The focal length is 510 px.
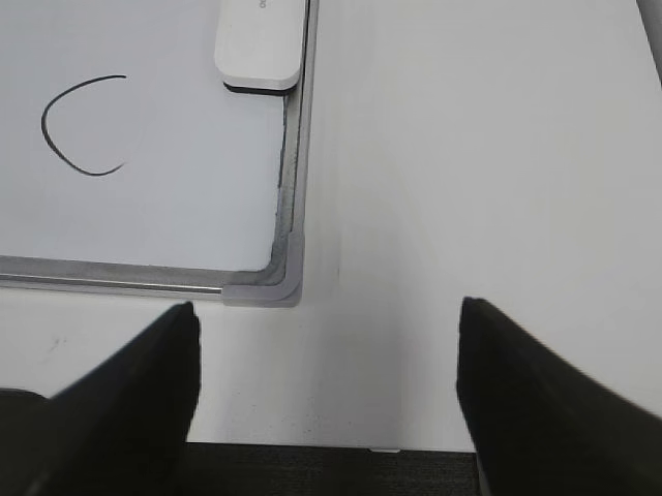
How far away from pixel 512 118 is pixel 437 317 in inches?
6.85

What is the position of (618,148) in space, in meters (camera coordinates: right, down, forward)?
(0.217, -0.062, 0.391)

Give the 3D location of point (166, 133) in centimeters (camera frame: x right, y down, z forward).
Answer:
(-11.8, -6.7, 35.9)

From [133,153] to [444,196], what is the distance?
21.9cm

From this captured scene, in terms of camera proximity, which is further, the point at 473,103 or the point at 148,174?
the point at 473,103

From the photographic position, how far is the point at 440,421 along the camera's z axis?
30.2 cm

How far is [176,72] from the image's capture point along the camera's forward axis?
380mm

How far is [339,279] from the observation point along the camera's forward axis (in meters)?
0.333

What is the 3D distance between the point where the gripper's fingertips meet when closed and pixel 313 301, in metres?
0.206

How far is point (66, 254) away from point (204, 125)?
0.125 m

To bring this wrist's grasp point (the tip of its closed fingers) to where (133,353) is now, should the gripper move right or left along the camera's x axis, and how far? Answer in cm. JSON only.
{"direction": "left", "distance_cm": 3.5}

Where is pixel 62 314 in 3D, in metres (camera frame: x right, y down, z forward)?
(-0.165, 0.052, 0.312)

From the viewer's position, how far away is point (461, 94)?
15.78 inches

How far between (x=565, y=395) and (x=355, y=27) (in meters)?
0.392

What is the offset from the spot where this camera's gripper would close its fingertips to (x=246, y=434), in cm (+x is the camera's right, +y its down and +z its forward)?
(-4.8, 9.2, 17.1)

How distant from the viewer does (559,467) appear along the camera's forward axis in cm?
7.5

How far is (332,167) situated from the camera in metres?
0.366

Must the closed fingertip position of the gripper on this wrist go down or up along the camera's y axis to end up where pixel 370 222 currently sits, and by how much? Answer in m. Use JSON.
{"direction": "up", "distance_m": 0.030}

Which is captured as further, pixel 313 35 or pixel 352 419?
pixel 313 35

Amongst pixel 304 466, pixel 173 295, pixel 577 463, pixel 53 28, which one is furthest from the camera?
pixel 53 28

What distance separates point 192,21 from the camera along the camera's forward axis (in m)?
0.402

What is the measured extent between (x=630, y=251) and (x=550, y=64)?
0.166m

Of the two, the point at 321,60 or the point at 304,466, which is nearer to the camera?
the point at 304,466

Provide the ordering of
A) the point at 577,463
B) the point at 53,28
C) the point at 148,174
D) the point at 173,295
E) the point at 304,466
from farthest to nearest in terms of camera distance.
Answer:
the point at 53,28 → the point at 148,174 → the point at 173,295 → the point at 304,466 → the point at 577,463

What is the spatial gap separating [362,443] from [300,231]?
0.439 feet

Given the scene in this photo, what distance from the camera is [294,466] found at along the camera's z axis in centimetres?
28.9

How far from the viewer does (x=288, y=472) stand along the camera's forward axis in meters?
0.288
